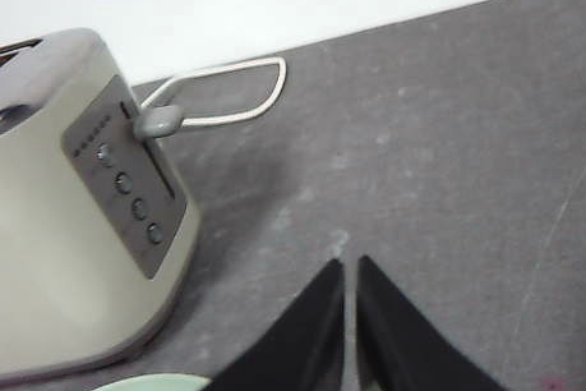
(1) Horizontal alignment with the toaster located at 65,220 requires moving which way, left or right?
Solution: left
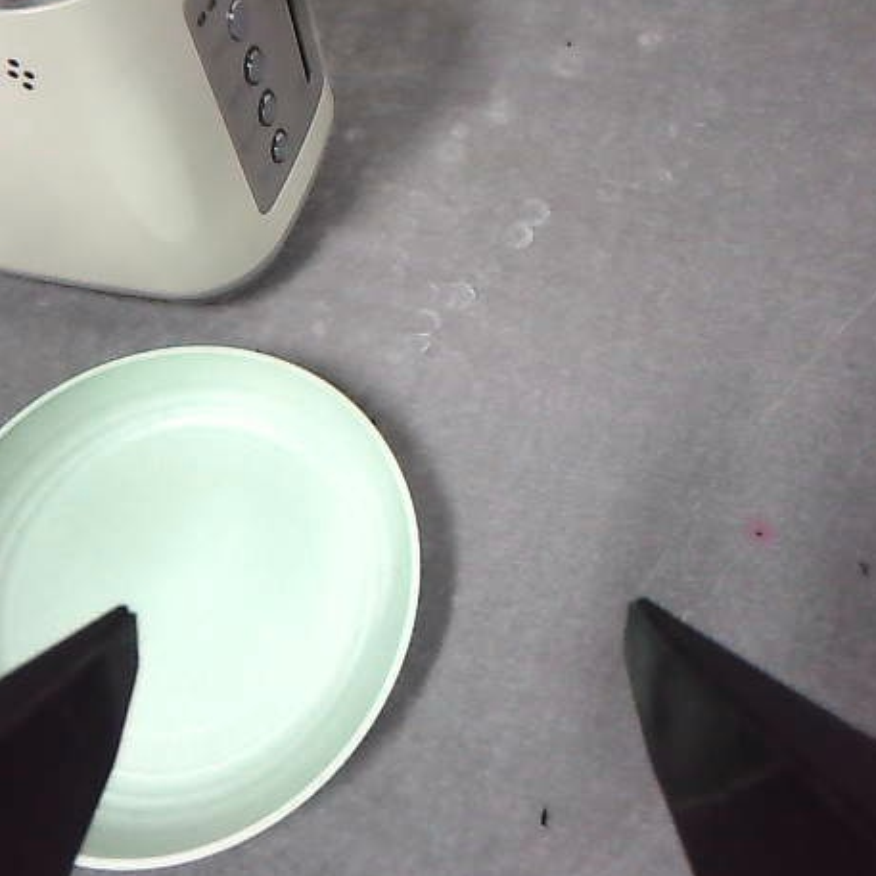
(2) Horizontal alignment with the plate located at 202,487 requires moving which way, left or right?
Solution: left
